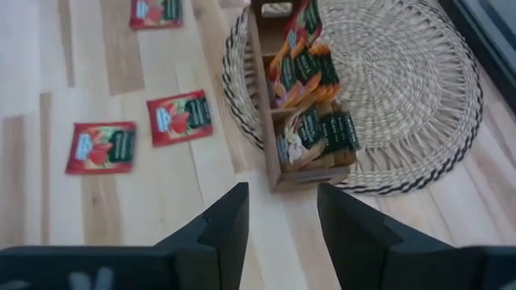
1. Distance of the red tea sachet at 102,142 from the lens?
31.9 cm.
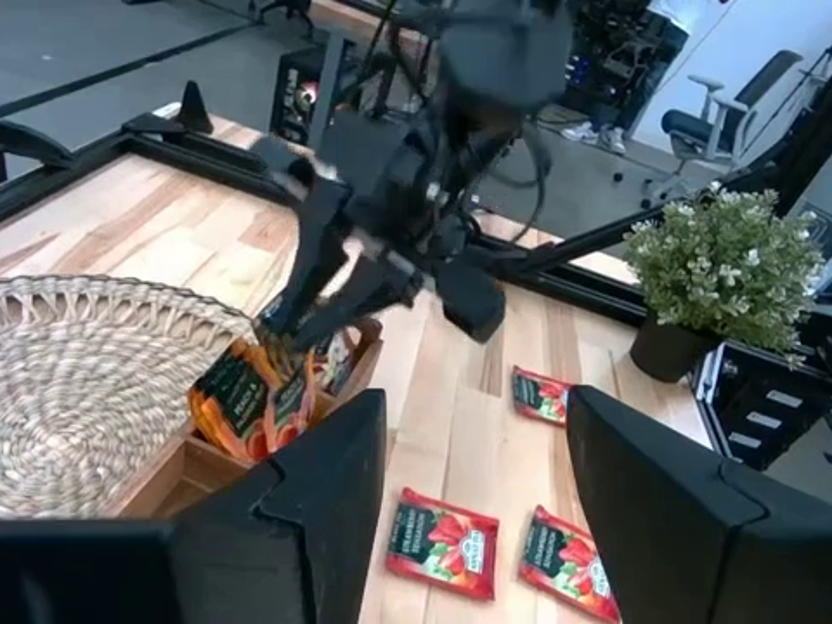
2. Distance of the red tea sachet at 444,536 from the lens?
39.1 cm.
